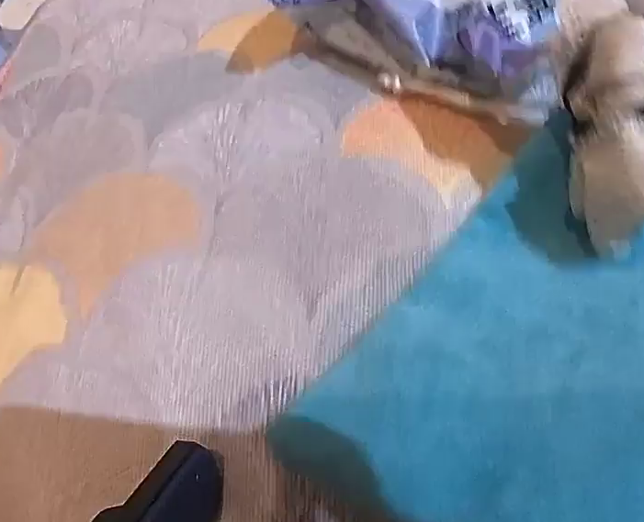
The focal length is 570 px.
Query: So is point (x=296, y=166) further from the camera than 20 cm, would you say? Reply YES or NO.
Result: NO
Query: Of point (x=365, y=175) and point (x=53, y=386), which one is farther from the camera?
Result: point (x=365, y=175)
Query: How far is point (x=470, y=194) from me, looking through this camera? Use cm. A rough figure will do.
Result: 15 cm
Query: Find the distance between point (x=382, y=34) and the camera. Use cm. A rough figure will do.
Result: 17 cm
